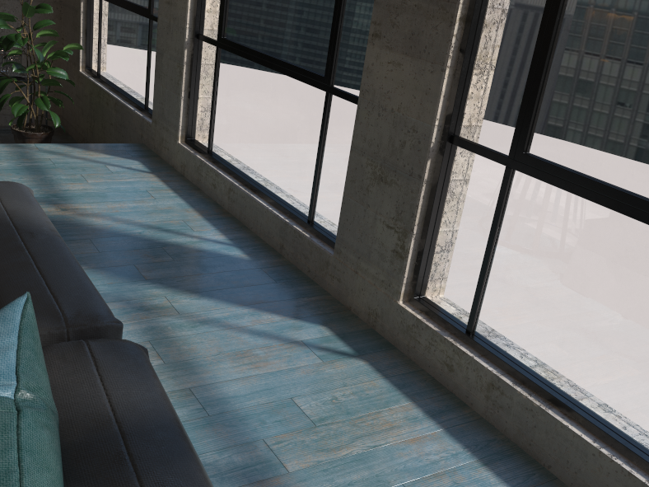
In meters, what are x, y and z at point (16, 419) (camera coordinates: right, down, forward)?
(-0.35, 0.20, 0.82)

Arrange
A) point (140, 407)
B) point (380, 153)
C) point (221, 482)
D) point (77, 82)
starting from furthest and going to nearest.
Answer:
point (77, 82) → point (380, 153) → point (221, 482) → point (140, 407)

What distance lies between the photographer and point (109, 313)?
1304 millimetres

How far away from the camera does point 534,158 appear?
2.23 m

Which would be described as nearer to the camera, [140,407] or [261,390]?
[140,407]

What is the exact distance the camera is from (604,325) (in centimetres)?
207

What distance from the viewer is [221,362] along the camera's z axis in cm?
249

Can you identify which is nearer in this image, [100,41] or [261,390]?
[261,390]

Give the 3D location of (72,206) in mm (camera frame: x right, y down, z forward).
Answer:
(-1266, -186, 3675)

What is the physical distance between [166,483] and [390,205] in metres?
1.94

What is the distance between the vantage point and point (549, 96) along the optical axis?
2175 millimetres

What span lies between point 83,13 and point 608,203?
17.0 feet

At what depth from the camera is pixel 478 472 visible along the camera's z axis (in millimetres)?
2129

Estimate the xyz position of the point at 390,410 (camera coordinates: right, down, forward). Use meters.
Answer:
(0.22, 0.54, 2.37)

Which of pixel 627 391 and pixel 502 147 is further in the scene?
pixel 502 147

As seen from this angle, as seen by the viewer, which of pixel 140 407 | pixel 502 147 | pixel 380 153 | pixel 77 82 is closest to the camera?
pixel 140 407

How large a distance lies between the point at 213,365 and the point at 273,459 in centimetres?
52

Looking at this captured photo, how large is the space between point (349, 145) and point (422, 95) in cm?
57

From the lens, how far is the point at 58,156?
174 inches

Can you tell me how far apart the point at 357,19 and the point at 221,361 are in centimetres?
146

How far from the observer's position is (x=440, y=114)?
8.21 ft

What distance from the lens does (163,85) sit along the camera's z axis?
4.59 metres

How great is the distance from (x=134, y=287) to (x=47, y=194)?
1159 mm
